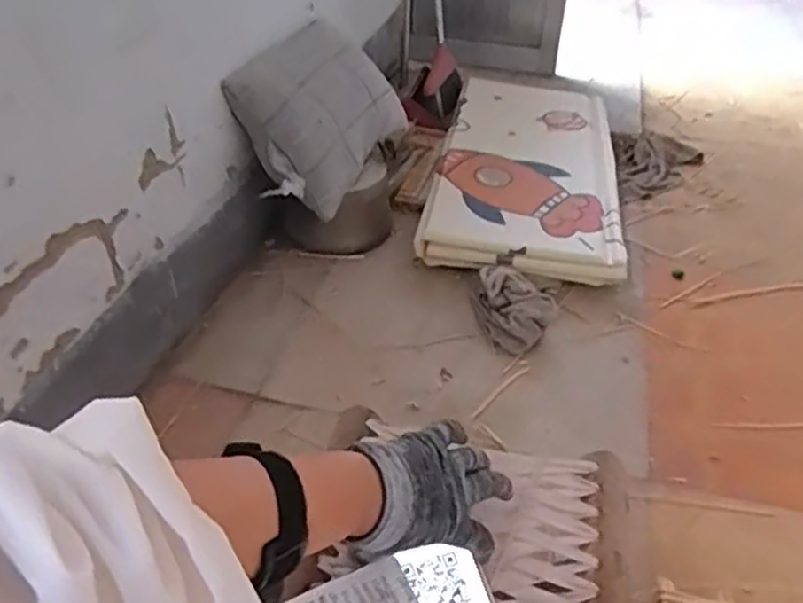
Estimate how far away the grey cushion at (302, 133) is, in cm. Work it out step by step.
Opposite edges: (231, 73), (334, 216)
Real size ≈ 33.7 cm
Apparent size = √((334 − 231)² + (216 − 73)²) = 176 px
Focal length ≈ 700 px
Depth = focal length × real size ÷ apparent size = 700 × 33.7 ÷ 176 = 134.0 cm
